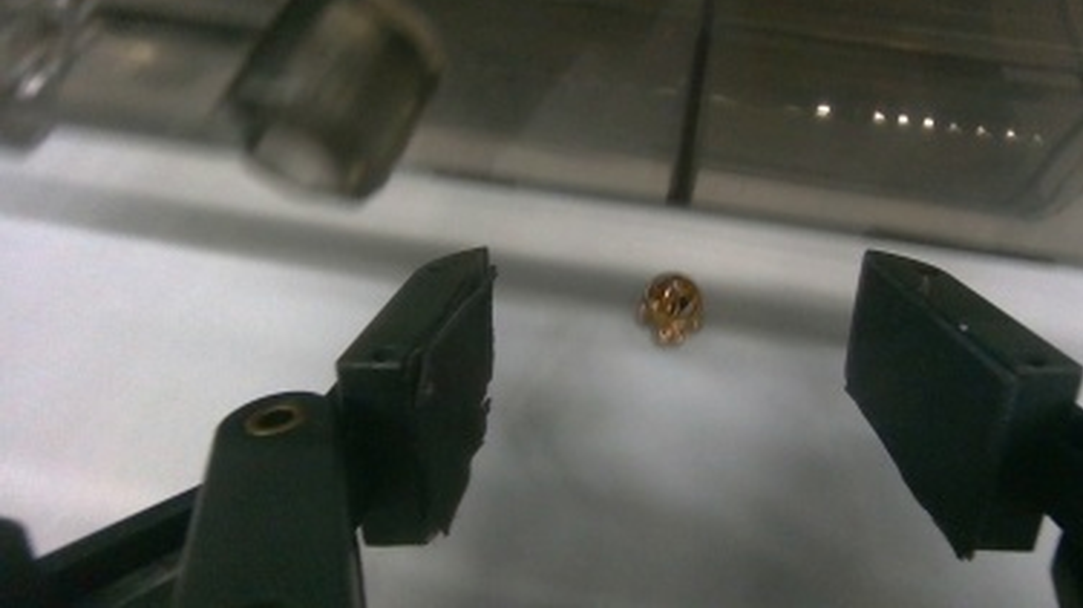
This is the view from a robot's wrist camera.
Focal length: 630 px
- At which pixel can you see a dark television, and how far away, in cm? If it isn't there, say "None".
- None
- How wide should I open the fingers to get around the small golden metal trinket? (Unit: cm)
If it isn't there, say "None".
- 1.2 cm
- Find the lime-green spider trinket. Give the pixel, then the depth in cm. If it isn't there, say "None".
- None
